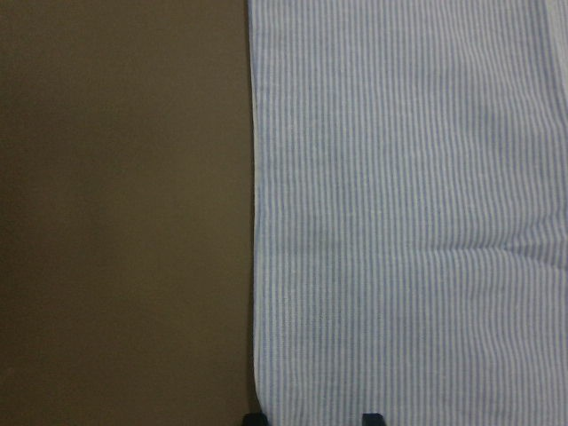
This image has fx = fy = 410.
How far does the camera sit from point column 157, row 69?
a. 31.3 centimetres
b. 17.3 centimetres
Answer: b
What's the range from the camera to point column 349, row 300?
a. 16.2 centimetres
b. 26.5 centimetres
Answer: a
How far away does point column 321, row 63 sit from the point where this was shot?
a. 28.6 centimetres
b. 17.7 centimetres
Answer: b
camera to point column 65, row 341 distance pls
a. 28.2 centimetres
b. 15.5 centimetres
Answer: b
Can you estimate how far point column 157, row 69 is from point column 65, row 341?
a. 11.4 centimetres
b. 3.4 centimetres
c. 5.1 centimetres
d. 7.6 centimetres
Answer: a
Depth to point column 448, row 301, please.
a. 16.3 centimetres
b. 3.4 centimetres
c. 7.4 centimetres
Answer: a
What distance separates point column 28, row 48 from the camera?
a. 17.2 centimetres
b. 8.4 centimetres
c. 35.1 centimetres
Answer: a
